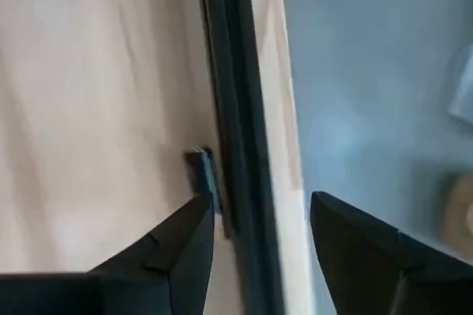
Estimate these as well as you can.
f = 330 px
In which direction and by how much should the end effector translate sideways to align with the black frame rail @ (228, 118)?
left 0.015 m
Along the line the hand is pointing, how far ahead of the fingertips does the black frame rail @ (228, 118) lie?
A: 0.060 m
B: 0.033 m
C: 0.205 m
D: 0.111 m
A: 0.060 m
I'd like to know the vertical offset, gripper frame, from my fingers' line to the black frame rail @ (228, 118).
up 0.012 m
